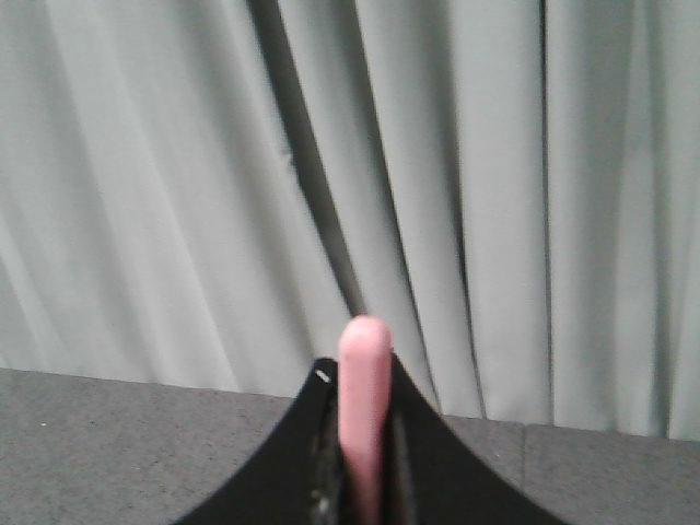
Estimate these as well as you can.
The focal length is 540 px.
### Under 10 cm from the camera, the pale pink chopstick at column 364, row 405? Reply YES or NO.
YES.

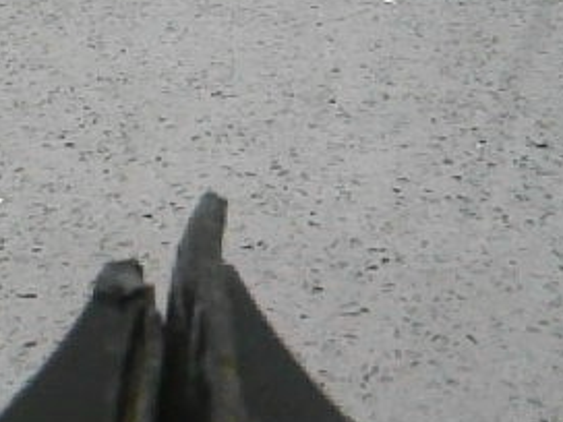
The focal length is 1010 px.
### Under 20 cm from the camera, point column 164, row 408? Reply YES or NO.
YES.

